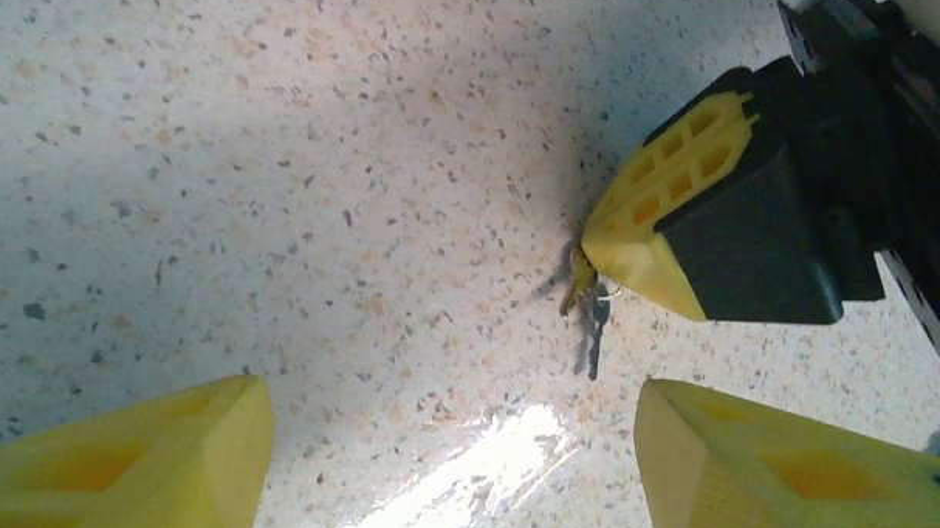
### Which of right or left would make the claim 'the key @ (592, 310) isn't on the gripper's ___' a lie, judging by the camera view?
Right.

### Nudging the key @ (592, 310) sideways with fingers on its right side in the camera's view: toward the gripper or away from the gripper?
Toward the gripper.

